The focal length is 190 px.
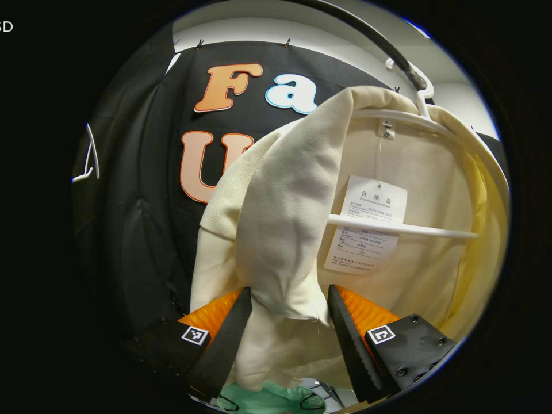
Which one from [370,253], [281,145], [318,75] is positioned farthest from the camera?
[318,75]

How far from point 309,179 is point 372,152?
0.08 metres

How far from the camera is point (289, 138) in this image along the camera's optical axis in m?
0.11

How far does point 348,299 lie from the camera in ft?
0.35

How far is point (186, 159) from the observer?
0.67 metres

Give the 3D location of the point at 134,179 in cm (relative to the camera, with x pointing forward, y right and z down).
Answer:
(69.7, -69.8, -15.4)

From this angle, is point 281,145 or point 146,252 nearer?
point 281,145

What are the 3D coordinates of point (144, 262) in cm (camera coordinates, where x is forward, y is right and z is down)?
(75.7, -71.7, 33.0)

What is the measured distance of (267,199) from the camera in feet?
0.36

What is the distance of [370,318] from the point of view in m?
0.08

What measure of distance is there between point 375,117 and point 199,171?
2.215 feet

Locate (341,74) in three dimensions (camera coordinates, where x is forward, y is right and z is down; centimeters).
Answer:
(64.8, 31.0, -76.5)

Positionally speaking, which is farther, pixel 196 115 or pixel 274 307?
pixel 196 115

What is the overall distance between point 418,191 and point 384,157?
5.0cm

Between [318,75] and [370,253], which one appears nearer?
[370,253]

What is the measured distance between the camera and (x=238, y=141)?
632 millimetres

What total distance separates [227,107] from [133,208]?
69.7 cm

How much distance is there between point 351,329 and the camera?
7.3 centimetres

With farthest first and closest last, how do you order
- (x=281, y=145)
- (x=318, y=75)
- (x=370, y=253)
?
(x=318, y=75), (x=370, y=253), (x=281, y=145)

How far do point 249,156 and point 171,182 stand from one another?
2.449 ft

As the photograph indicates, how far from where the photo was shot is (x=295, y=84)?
2.003 ft

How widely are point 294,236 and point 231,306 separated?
71mm

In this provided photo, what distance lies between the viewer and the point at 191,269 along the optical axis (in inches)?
33.80
